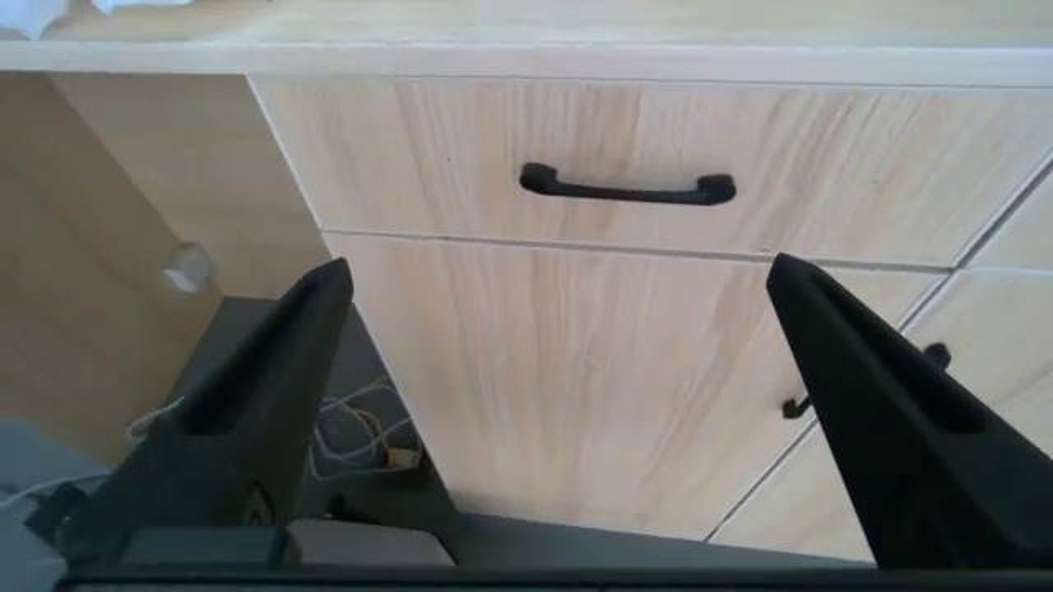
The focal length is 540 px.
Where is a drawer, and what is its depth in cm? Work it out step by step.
Pixel: (876, 171)
Opposite edges: (290, 162), (1023, 178)
Apparent span = √((1023 − 290)² + (178 − 162)²) = 733 px
True span ≈ 45.8 cm
Depth = focal length × true span ÷ apparent span = 540 × 45.8 ÷ 733 = 33.7 cm
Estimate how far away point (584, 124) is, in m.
0.311
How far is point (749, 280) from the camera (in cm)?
42.4
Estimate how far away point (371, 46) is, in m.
0.289
